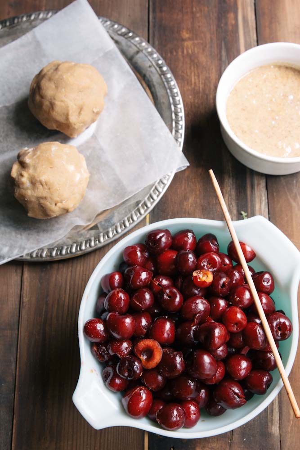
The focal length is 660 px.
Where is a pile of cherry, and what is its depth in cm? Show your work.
Location: (185, 328)
Edge pixels: (165, 229), (197, 420)
Apparent size = sqrt((197 - 165)^2 + (420 - 229)^2) = 194 px
True size ≈ 14.7 cm
Distance = focal length * true size / apparent size = 660 * 14.7 / 194 = 50.0 cm
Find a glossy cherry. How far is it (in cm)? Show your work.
Location: (137, 402)
Edge pixels: (132, 417), (143, 386)
Apparent size = sqrt((143 - 132)^2 + (417 - 386)^2) = 33 px
True size ≈ 2.4 cm
Distance = focal length * true size / apparent size = 660 * 2.4 / 33 = 48.0 cm
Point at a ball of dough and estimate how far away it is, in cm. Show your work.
Location: (50, 179)
Edge pixels: (23, 204), (78, 152)
Apparent size = sqrt((78 - 23)^2 + (204 - 152)^2) = 76 px
True size ≈ 6.8 cm
Distance = focal length * true size / apparent size = 660 * 6.8 / 76 = 59.1 cm
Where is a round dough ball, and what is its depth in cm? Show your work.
Location: (67, 96)
Edge pixels: (28, 103), (106, 90)
Apparent size = sqrt((106 - 28)^2 + (103 - 90)^2) = 79 px
True size ≈ 7.3 cm
Distance = focal length * true size / apparent size = 660 * 7.3 / 79 = 61.0 cm
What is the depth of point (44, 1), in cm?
67.6
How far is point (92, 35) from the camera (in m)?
0.65
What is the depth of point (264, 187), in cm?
63.7
